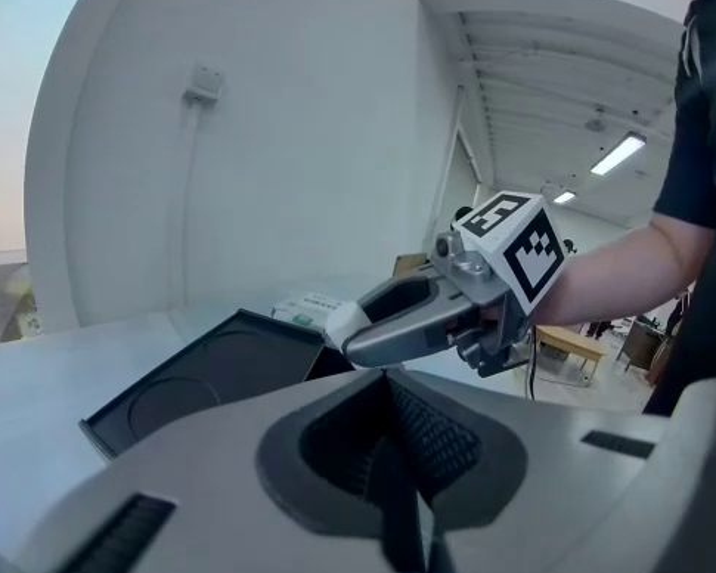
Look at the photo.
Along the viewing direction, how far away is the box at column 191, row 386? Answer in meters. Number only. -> 0.187
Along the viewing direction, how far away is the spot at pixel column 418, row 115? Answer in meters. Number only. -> 1.128
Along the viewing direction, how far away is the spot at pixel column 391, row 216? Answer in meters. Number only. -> 1.320
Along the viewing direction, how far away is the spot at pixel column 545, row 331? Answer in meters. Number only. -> 2.214
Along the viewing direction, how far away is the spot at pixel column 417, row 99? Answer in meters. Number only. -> 1.040
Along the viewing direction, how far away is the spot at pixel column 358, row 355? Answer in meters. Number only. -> 0.166
